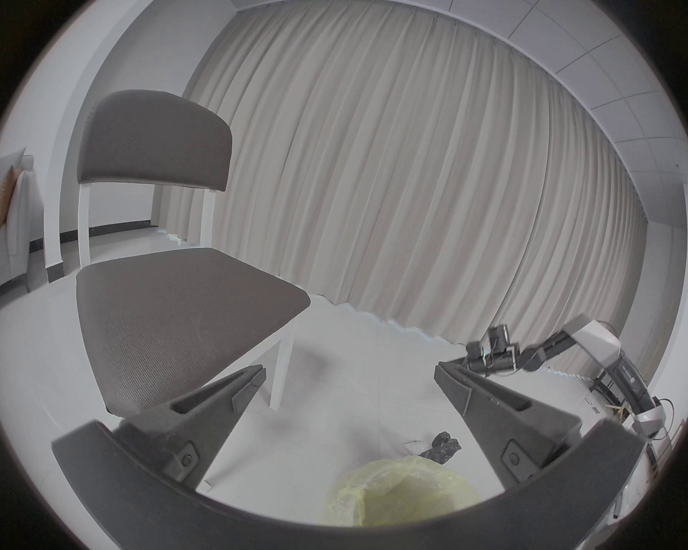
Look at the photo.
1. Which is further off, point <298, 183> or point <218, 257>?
Point <298, 183> is further away.
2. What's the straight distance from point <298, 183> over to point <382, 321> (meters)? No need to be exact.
I'd say 1.2 m.
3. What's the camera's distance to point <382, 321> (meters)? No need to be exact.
Estimated at 1.4 m.
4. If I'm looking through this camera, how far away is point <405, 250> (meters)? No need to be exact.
About 1.2 m from the camera.
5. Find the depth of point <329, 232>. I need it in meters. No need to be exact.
About 1.3 m.
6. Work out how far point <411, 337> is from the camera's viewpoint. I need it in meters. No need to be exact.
Depth: 1.3 m.
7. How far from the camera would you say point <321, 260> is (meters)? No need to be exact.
Maybe 1.3 m.
